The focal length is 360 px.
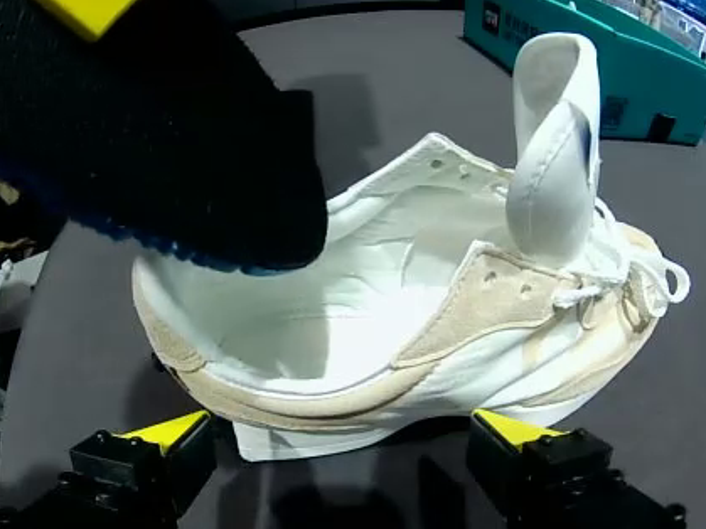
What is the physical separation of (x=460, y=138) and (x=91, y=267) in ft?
1.235

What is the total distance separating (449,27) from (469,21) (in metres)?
0.116

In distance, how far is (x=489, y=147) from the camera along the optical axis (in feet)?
1.056

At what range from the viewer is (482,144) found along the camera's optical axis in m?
0.325

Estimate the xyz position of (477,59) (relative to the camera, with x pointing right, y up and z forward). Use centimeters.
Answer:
(20.1, 33.1, 48.1)

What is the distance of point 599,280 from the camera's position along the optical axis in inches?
4.27

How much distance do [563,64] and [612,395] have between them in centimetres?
19.2

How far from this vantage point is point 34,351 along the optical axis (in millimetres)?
213

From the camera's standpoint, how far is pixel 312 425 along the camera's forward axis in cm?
11.9

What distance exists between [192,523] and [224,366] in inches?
4.84

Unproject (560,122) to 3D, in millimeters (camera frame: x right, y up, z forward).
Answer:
(48, 34, 69)

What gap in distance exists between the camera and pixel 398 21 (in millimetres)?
648

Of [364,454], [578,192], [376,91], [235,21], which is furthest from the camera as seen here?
[235,21]

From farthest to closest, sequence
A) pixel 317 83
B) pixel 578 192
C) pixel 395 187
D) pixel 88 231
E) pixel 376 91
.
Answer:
pixel 317 83 > pixel 376 91 > pixel 88 231 > pixel 395 187 > pixel 578 192

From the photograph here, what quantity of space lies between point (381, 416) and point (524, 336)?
2.36 inches

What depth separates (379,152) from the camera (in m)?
0.322

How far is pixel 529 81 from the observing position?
10.2 cm

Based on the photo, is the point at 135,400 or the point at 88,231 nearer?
the point at 135,400

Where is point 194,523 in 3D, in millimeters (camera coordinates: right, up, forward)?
(-86, -140, 143)

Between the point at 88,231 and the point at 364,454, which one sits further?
the point at 88,231

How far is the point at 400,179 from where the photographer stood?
0.139m

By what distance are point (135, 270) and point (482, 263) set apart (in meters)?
0.106

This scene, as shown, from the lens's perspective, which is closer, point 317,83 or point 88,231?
point 88,231
